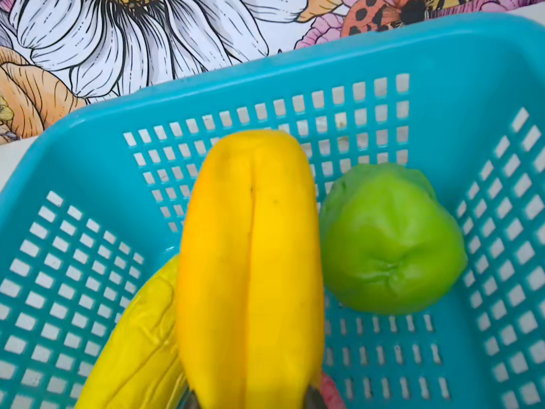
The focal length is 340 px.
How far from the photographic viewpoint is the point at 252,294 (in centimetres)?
9.6

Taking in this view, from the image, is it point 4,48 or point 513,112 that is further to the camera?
point 4,48

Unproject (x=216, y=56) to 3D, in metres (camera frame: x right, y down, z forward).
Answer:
(-0.066, -0.157, 0.390)

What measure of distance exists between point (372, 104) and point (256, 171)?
9.4 cm

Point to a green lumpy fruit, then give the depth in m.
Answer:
(390, 239), 0.150 m

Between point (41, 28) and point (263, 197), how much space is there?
0.397 metres

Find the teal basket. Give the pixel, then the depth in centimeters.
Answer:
(306, 70), 17.6 centimeters

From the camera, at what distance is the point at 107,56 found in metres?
0.387

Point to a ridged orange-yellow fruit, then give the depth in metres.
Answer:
(251,270), 0.099 metres

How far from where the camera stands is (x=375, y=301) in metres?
0.161

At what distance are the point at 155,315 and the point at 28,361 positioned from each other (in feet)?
0.203

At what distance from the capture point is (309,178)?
0.405 feet

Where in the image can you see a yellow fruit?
(120, 385)

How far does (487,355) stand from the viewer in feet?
0.534

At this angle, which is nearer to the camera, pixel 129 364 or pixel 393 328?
pixel 129 364

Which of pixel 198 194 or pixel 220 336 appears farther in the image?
pixel 198 194

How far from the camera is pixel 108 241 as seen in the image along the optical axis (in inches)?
8.41

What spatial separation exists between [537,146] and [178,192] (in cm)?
18.9

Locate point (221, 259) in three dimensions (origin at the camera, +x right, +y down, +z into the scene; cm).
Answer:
(-1.5, 1.5, 9.8)

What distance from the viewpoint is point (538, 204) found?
136 millimetres

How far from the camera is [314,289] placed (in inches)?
3.92
